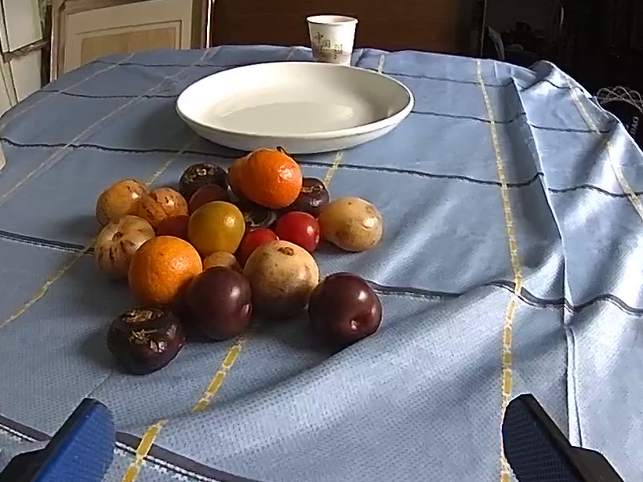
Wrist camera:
Query: Determine the distance from the small red tomatoes @ (297, 230) to the desk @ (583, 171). Answer in centimetres.
Result: 31.7
Query: Give the depth of the wrinkled cloth relative to the camera. Answer in centimetres.
Result: 30.7
Query: Let's figure out how wide the dark plum is. Answer in centimetres.
Result: 3.9
Query: how far the dark plum @ (344, 309) from the wrinkled dark fruit @ (146, 339)
Answer in centimetres.
Result: 10.5
